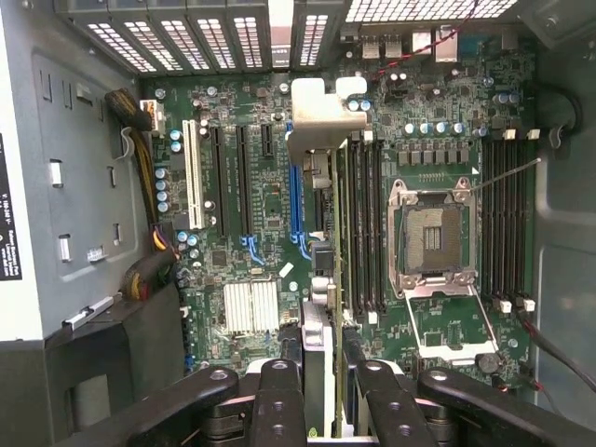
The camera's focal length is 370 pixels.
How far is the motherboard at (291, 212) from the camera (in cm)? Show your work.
Physical span ≈ 31.6 cm
Edge pixels: (161, 214), (531, 210)
Span in the image = √((531 − 161)² + (214 − 210)²) = 370 px
Distance = focal length × physical span ÷ span in the image = 370 × 31.6 ÷ 370 = 31.6 cm
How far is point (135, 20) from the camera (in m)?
0.197
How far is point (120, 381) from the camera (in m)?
0.194
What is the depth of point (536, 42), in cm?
29.9
